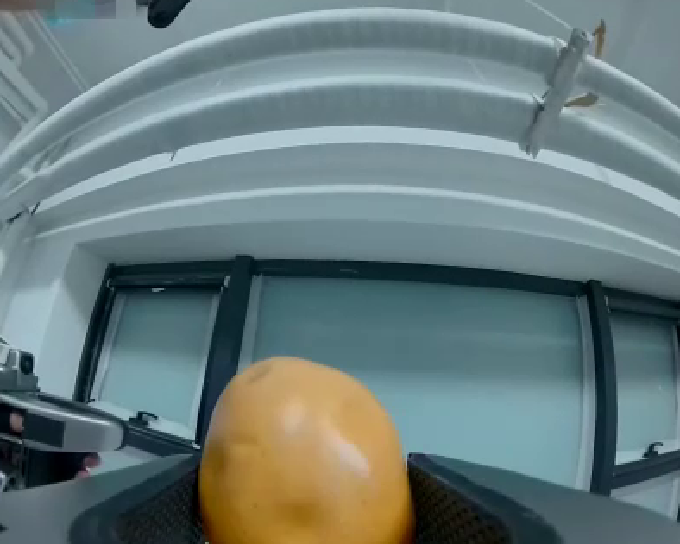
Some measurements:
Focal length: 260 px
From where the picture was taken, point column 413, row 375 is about 1007 millimetres away.
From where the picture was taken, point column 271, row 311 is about 1171 millimetres away.
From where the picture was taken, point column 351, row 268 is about 1188 millimetres away.
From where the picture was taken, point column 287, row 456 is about 53 millimetres away.
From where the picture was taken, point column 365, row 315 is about 1139 millimetres away.
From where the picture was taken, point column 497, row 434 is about 869 millimetres away.
